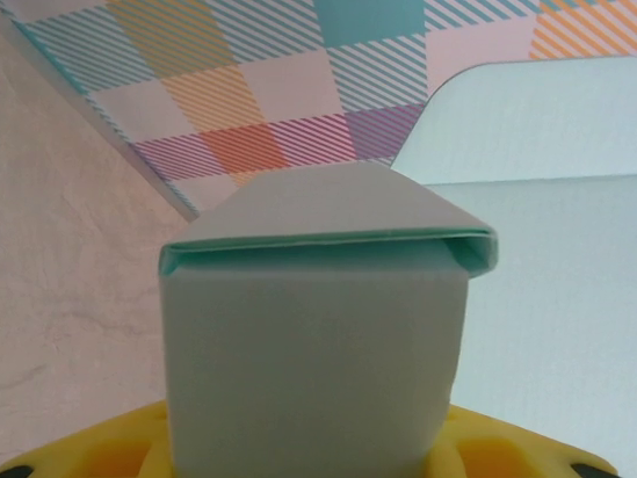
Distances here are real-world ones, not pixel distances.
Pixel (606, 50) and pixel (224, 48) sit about 13.5 in from each other.
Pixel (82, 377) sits 17.2 in from the camera.
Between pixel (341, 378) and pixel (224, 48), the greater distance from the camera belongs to pixel (224, 48).
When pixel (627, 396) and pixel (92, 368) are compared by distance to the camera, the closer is pixel (627, 396).
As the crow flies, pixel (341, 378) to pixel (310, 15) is 15.4 in.
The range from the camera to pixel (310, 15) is 15.4 in.
